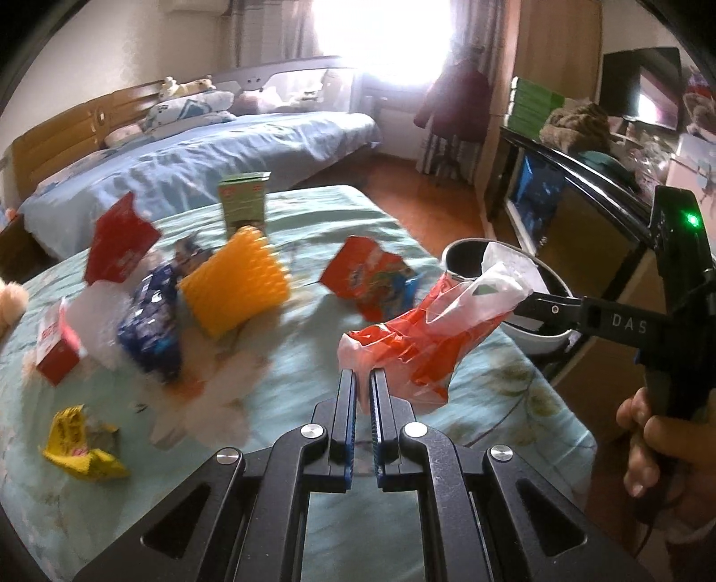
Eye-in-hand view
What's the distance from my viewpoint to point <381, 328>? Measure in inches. 5.3in
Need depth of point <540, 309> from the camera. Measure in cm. 17.5cm
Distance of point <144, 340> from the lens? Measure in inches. 5.6in
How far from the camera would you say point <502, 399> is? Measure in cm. 16.6cm
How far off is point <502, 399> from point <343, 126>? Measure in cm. 134.2cm
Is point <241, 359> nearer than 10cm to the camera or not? no
